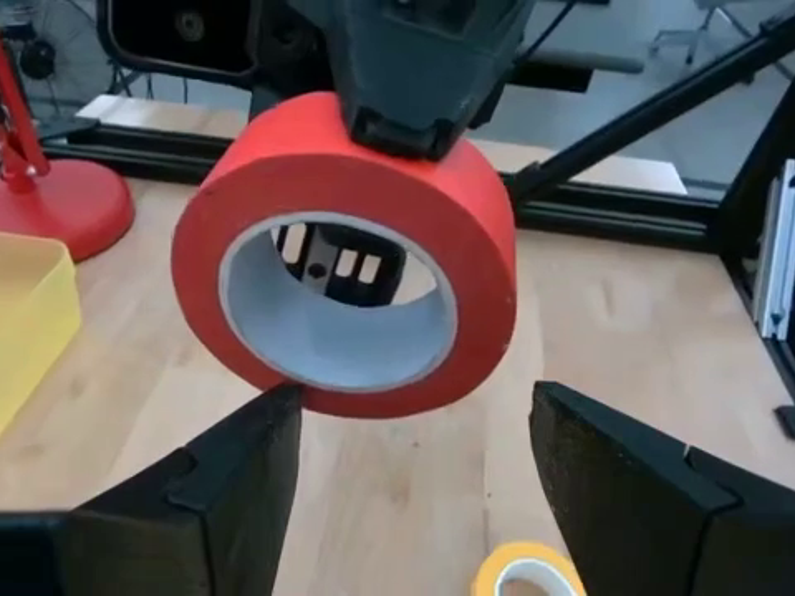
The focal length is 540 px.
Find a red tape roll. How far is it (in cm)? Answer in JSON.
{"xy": [388, 361], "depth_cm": 10.7}
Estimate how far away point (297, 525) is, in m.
0.316
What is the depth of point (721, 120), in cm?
264.3
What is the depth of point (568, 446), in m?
0.089
